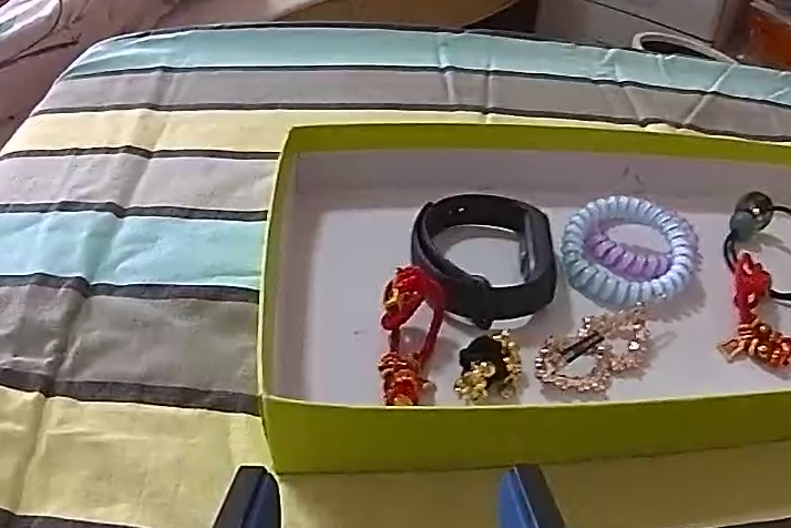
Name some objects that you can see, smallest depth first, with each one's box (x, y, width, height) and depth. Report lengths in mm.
black smart band: [411, 193, 146, 136], 233 mm
spiral hair tie: [559, 195, 140, 111], 265 mm

